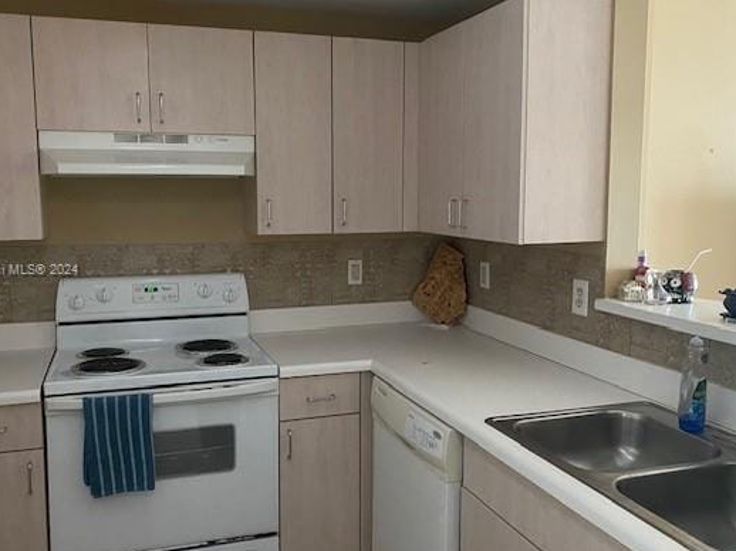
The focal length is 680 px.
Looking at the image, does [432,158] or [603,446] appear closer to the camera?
[603,446]

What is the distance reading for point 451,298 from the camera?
10.3 ft

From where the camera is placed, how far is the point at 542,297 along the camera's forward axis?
265 cm

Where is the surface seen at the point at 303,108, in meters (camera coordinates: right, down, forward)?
(-0.26, -0.67, 2.72)

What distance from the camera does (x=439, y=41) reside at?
2.65 m

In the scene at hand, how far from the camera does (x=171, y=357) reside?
257 centimetres

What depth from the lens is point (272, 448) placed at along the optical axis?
247cm

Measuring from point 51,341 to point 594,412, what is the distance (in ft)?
6.84

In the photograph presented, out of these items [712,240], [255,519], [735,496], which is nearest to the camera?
[735,496]

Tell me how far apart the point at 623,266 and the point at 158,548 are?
186cm

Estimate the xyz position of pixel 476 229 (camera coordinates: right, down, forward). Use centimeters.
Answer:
(38, -16, 242)

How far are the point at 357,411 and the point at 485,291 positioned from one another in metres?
0.86

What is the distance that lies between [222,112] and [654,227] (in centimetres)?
179

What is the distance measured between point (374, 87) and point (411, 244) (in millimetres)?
812

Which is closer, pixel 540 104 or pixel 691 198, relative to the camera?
pixel 540 104

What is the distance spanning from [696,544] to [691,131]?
6.70ft

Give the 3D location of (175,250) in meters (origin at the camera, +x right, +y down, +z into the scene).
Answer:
(-0.83, -0.11, 2.88)

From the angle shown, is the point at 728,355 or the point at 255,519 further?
the point at 255,519

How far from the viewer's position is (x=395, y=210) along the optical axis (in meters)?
2.89

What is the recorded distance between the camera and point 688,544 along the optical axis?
1237 mm

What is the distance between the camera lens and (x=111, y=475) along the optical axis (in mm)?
2211

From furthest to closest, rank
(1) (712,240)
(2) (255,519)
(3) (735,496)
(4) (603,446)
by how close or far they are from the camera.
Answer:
(1) (712,240) > (2) (255,519) > (4) (603,446) > (3) (735,496)

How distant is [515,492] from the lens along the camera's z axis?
1689 millimetres
